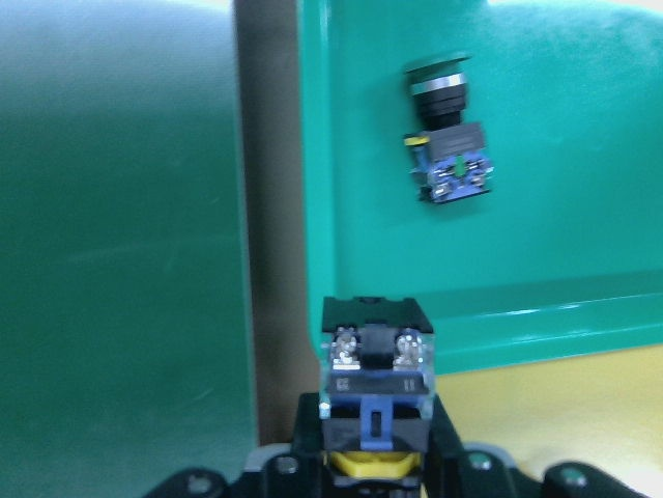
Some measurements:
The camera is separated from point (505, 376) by 12.3 inches.
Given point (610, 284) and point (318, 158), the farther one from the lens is point (610, 284).
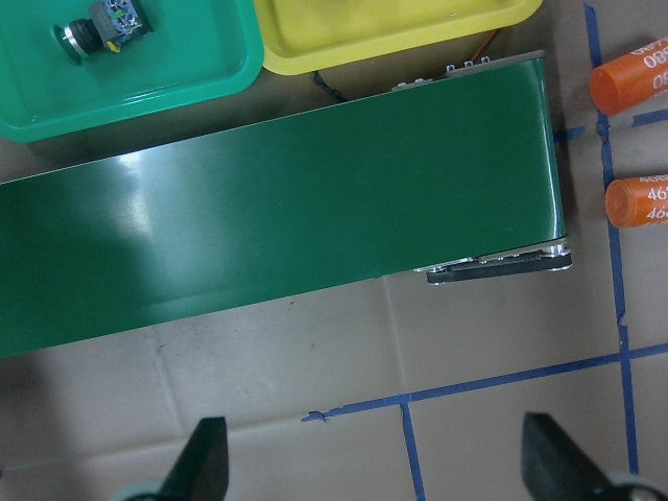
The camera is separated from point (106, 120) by 17.1 inches.
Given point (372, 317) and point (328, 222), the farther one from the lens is point (372, 317).
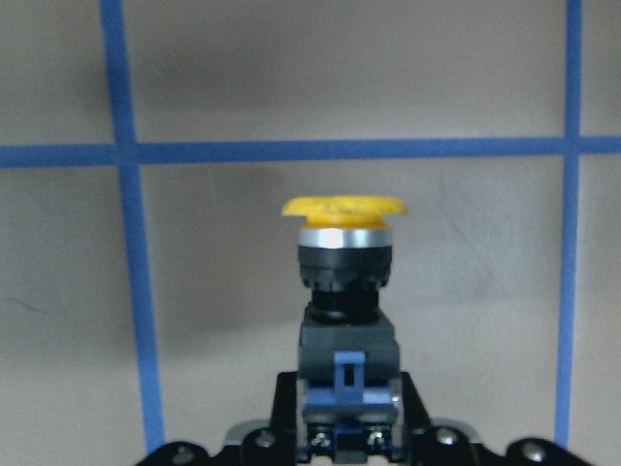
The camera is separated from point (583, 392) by 10.9 inches.
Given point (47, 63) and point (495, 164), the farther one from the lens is point (495, 164).
